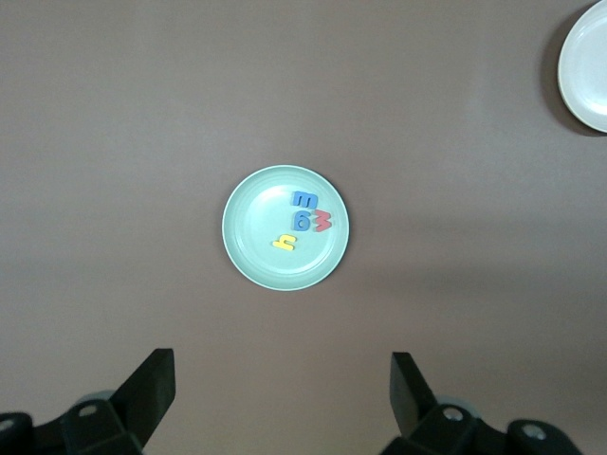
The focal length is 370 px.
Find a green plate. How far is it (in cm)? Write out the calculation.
Location: (285, 227)
Edges: (222, 227), (348, 227)
Size in the image = 348 - 222 = 126 px
Physical size ≈ 19.9 cm
Distance from the camera = focal length * physical size / size in the image = 370 * 19.9 / 126 = 58.4 cm
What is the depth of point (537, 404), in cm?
63.2
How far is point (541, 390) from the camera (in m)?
0.628
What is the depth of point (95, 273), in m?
0.622
